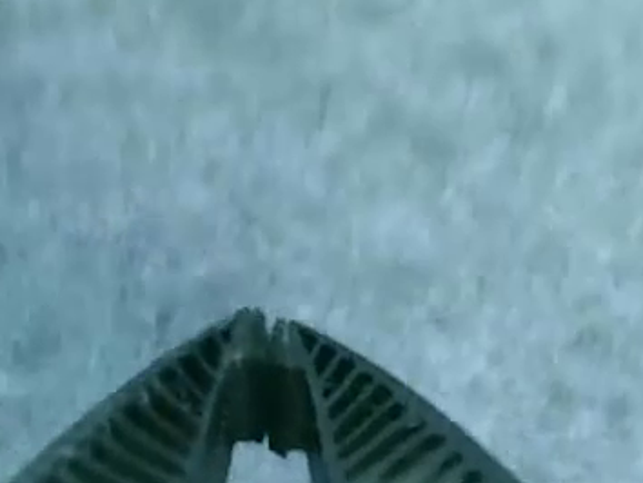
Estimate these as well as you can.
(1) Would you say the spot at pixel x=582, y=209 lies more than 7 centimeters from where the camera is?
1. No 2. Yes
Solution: 2.
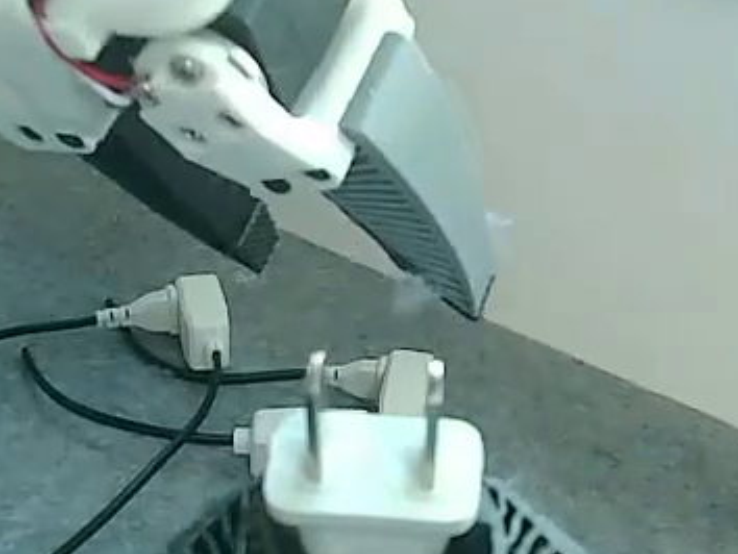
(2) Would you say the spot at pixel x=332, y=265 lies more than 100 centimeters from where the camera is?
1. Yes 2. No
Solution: 2.
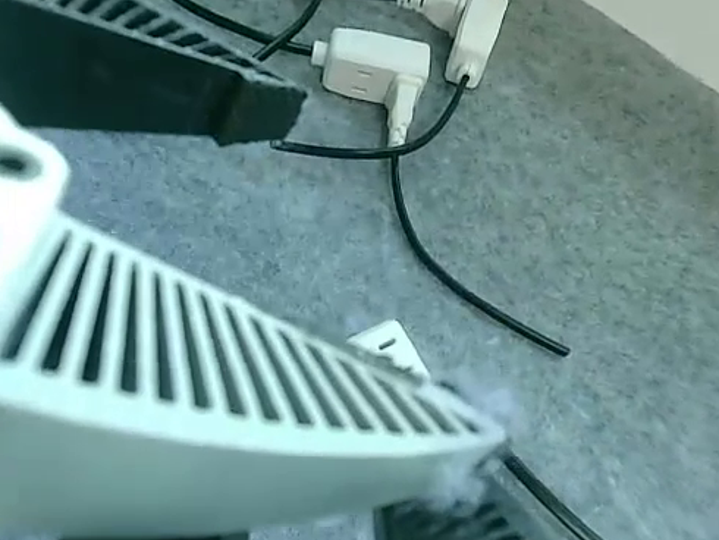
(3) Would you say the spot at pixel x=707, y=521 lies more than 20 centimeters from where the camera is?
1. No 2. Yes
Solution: 2.
